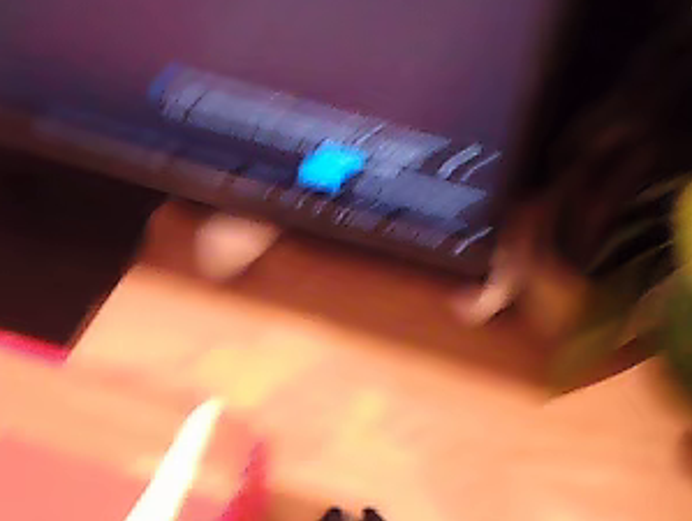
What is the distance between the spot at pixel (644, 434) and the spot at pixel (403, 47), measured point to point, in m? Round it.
around 0.24m
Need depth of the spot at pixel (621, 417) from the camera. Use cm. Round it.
around 49cm
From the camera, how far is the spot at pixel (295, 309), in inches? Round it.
around 20in
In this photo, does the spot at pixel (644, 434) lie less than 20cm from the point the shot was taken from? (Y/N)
N
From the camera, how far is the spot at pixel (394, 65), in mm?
around 340mm
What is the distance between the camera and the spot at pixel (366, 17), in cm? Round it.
around 33cm
